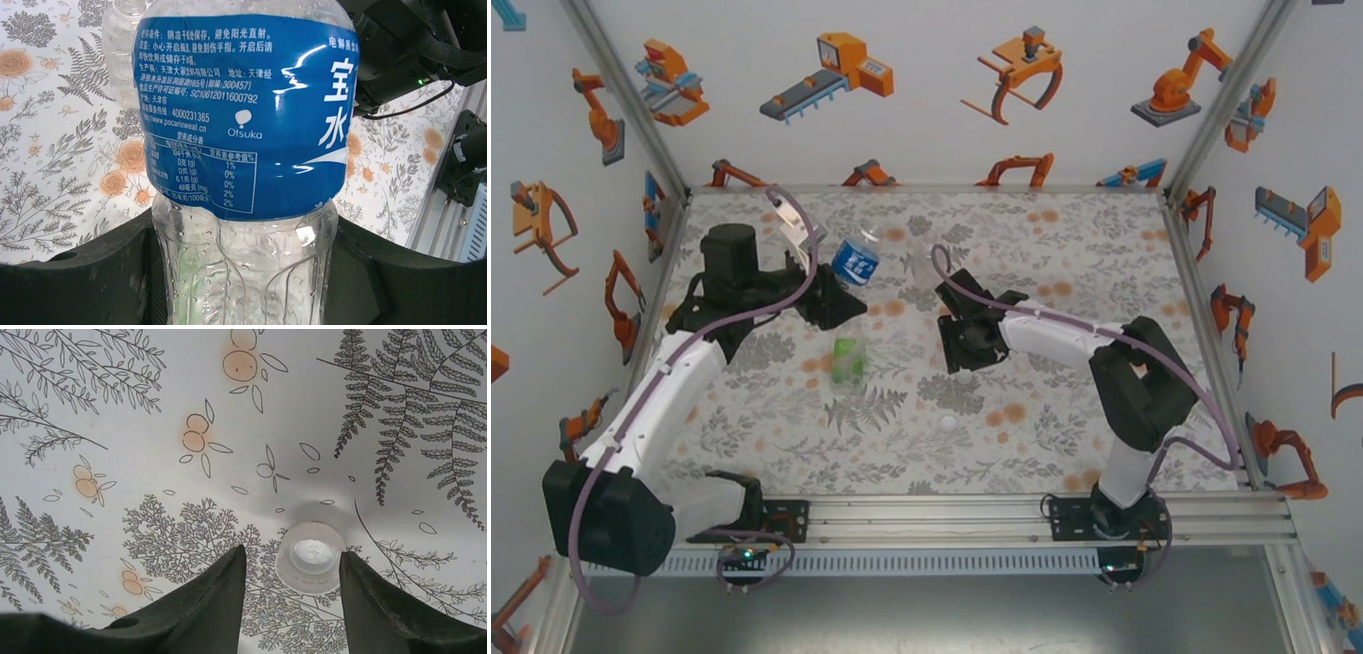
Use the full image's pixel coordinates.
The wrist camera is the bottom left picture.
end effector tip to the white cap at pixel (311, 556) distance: 21 mm.
